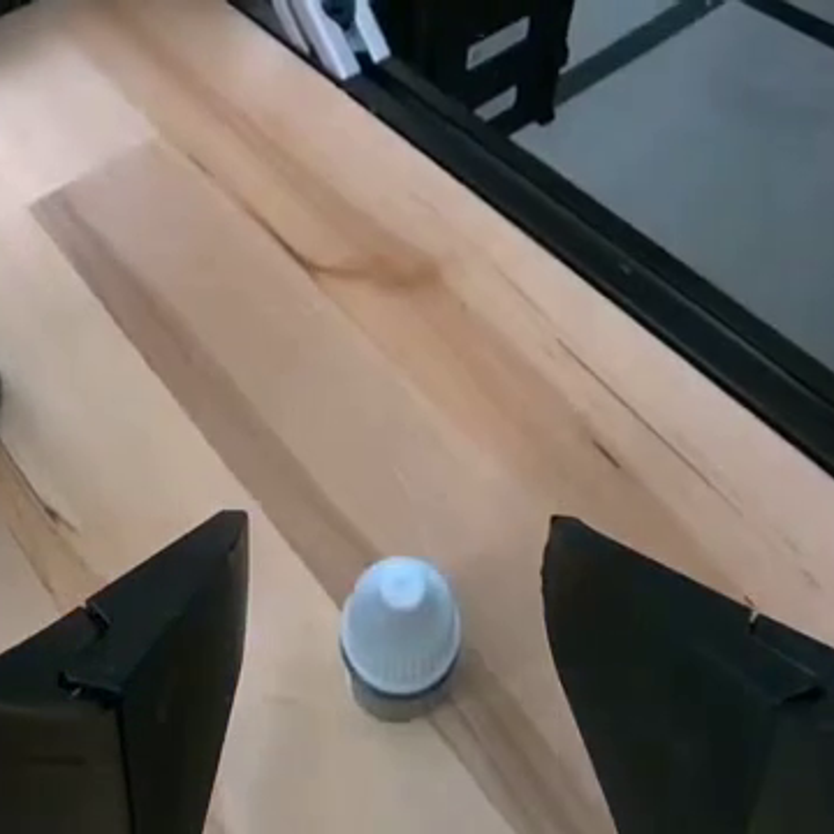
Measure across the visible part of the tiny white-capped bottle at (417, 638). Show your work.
Physical size ≈ 1.7 cm
Opposite edges: (341, 638), (459, 638)
Size in the image = 459 - 341 = 118 px
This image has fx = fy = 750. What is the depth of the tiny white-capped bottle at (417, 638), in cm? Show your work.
Distance from the camera = focal length × physical size / size in the image = 750 × 1.7 / 118 = 10.8 cm
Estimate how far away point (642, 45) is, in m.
1.495
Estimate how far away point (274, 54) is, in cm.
23.7
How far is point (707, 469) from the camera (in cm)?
15.8
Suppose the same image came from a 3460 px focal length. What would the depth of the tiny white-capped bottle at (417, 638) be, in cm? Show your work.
Distance from the camera = focal length × physical size / size in the image = 3460 × 1.7 / 118 = 49.8 cm
